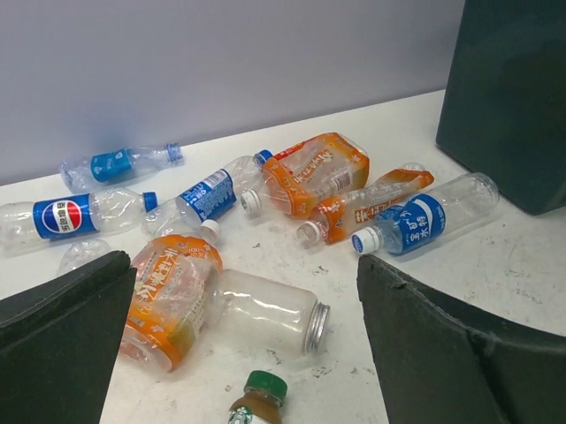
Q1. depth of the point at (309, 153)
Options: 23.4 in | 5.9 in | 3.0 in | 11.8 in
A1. 23.4 in

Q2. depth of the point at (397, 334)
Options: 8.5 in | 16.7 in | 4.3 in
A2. 4.3 in

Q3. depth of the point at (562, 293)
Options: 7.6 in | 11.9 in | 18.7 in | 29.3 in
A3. 18.7 in

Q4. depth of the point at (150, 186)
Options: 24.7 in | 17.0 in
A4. 24.7 in

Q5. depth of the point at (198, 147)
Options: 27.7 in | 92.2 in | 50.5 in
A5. 27.7 in

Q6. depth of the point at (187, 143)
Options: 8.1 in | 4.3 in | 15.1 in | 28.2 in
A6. 28.2 in

